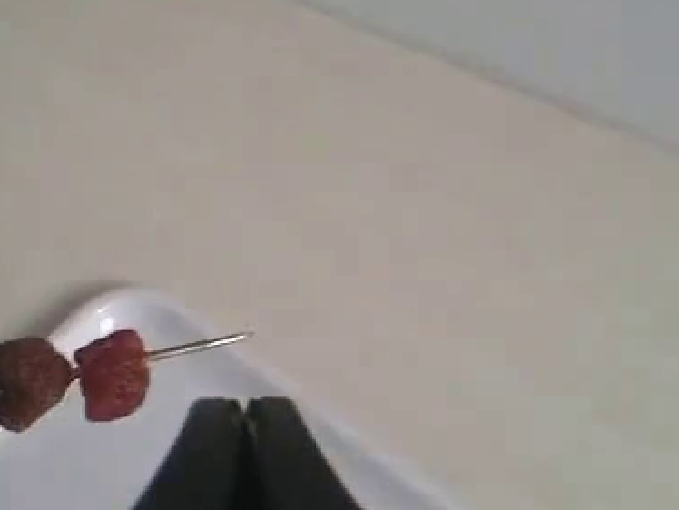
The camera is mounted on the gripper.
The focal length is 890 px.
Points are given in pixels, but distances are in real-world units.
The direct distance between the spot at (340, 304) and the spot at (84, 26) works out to 23 centimetres.
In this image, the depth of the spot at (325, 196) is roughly 44 centimetres.
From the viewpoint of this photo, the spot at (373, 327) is 40 centimetres away.
